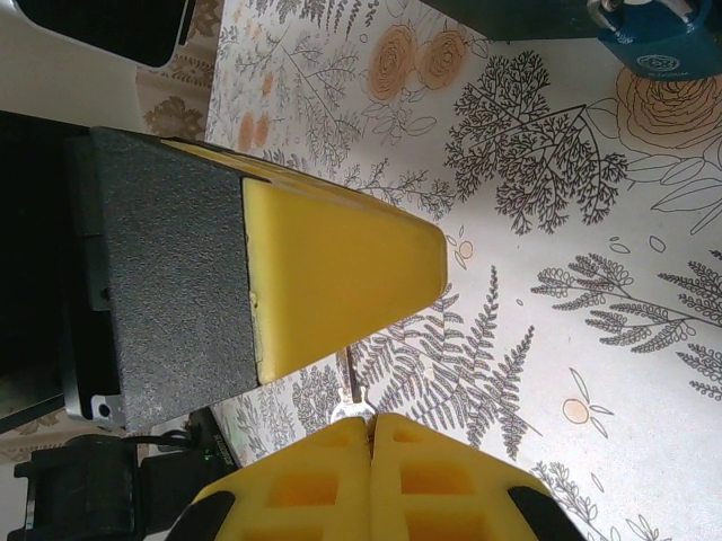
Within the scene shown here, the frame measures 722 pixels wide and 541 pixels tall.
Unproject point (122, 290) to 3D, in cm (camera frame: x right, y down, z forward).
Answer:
(-4.4, 0.4, 8.0)

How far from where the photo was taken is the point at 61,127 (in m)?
0.090

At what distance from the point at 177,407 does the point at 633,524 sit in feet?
0.430

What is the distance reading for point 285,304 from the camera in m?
0.074

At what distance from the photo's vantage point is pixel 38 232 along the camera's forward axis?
3.42 inches

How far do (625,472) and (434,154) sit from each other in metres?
0.142

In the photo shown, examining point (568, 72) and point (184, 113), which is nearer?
point (568, 72)

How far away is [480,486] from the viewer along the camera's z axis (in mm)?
64

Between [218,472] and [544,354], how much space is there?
33.8 cm

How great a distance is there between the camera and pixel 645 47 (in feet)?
0.360

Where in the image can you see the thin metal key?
(352, 390)

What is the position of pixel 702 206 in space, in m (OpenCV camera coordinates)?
(0.091, -0.017, 0.117)

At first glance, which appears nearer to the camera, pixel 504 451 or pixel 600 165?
pixel 600 165

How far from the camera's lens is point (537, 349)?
155 millimetres

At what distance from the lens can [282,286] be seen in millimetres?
74

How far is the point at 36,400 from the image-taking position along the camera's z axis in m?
0.094

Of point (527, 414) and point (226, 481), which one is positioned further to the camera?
point (527, 414)

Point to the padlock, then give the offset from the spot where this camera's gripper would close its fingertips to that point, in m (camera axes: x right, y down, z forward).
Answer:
(666,40), offset (0.071, -0.091, 0.011)

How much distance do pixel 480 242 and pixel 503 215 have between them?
15mm
